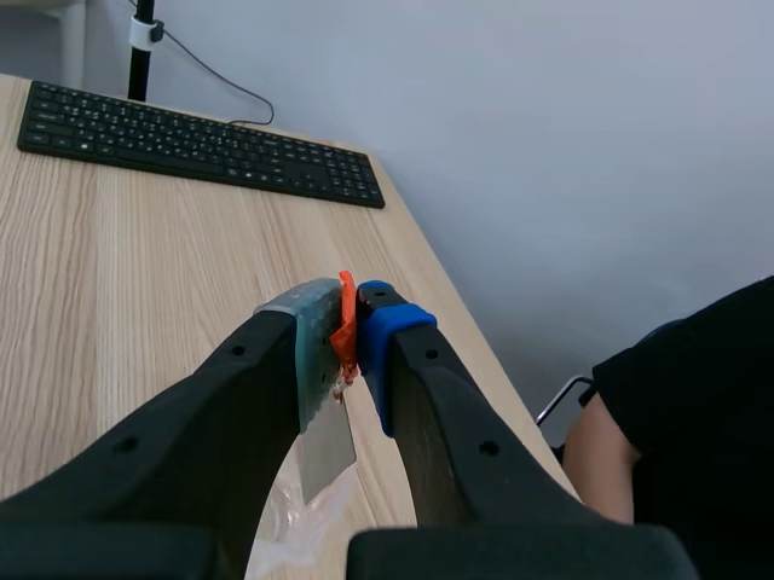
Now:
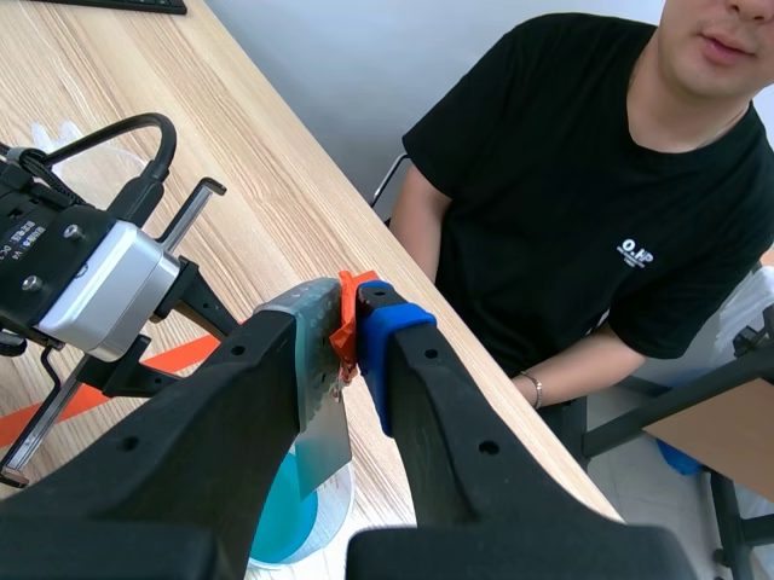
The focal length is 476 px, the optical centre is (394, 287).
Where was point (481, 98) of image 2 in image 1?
[718, 351]
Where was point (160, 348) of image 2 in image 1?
out of view
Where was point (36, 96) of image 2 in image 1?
[230, 289]
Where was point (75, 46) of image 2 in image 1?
[277, 235]
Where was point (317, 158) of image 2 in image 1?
[502, 390]
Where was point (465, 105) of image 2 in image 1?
[691, 354]
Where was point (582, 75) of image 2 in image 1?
out of view
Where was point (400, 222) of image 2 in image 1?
[582, 475]
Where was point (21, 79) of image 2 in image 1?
[220, 269]
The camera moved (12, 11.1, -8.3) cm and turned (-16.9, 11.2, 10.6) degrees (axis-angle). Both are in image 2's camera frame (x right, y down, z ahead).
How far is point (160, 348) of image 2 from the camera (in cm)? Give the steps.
Match in image 1: out of view, so can't triangulate
Depth by eye ≈ 39.2 cm
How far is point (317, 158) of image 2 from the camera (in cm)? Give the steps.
Match in image 1: (502, 390)
Lens distortion: small
Without the rotation = (502, 390) rotated by (16.9, -11.2, -10.6) degrees = (410, 235)
Shift in x = 410 − 317 = 93 px
Pixels from centre = 410 − 394 = 16 px
Depth = (focal length × move right − pixels from centre × move ahead) ÷ shift = (476 × 12 − 16 × (-8.3)) ÷ 93 = (5712 − (-132.8)) ÷ 93 = 5844.8 ÷ 93 = 62.8 cm
